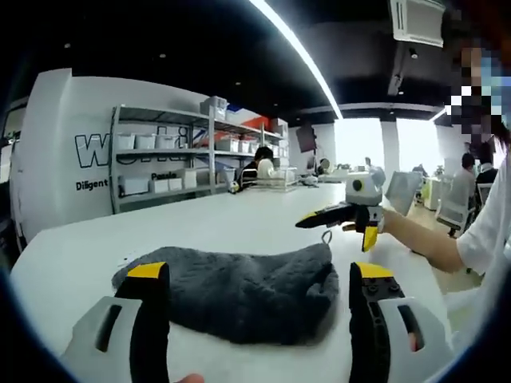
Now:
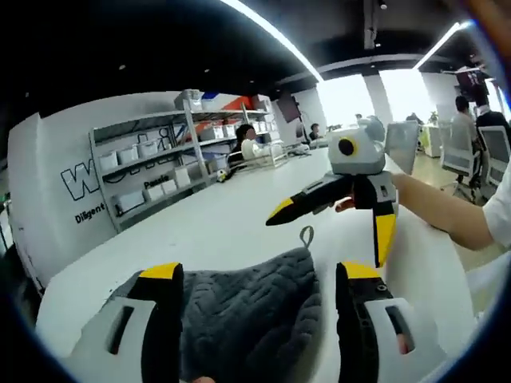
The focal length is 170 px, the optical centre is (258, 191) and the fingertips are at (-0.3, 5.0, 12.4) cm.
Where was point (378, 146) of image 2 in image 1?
[378, 188]
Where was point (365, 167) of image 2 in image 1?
[367, 200]
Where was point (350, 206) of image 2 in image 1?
[353, 229]
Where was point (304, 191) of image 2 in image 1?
[324, 210]
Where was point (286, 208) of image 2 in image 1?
[310, 218]
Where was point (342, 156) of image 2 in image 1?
[353, 191]
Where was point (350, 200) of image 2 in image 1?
[353, 224]
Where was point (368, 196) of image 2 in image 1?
[365, 222]
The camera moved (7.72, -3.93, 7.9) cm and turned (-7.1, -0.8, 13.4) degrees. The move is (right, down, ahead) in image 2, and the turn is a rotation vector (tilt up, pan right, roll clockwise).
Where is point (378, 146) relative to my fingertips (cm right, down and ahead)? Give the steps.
Same point in image 1: (378, 188)
Lens distortion: too large to triangulate
Estimated depth ≈ 16.8 cm
Right of the camera ≈ 15.2 cm
Down from the camera ≈ -5.7 cm
From the fingertips = (right, down, depth) − fingertips = (15.2, -5.7, 16.8) − (-0.3, 5.0, 12.4) = (15.5, -10.7, 4.4) cm
Would the fingertips close on that exact spot? no
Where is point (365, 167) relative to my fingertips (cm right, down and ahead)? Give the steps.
Same point in image 1: (367, 200)
Lens distortion: too large to triangulate
Estimated depth ≈ 18.3 cm
Right of the camera ≈ 13.6 cm
Down from the camera ≈ -3.1 cm
From the fingertips = (right, down, depth) − fingertips = (13.6, -3.1, 18.3) − (-0.3, 5.0, 12.4) = (13.9, -8.1, 5.9) cm
Would the fingertips close on that exact spot? no
